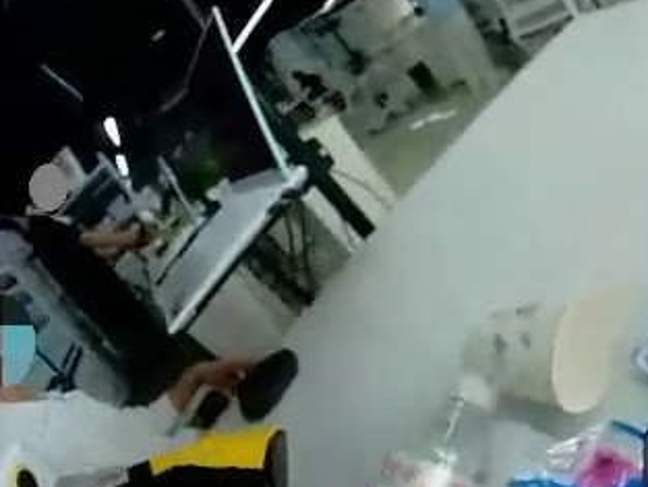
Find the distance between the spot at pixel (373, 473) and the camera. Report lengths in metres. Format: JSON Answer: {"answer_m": 0.309}
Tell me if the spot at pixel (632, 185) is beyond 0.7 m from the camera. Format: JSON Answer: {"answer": false}
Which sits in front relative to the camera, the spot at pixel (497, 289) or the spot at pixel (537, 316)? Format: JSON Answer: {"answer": "spot at pixel (537, 316)"}
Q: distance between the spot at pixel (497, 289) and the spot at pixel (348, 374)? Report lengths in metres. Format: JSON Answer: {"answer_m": 0.174}
